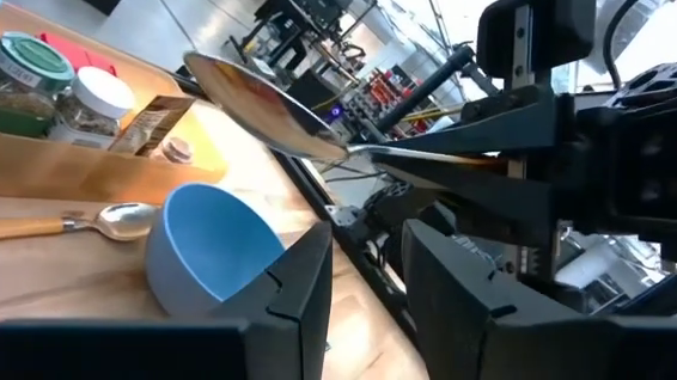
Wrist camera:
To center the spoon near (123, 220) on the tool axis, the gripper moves 198 millimetres left and 106 millimetres down.
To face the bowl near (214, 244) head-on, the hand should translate 134 millimetres left and 155 millimetres down.
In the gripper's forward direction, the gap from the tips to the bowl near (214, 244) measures 252 millimetres.
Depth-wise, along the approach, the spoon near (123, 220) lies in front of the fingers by 210 millimetres.
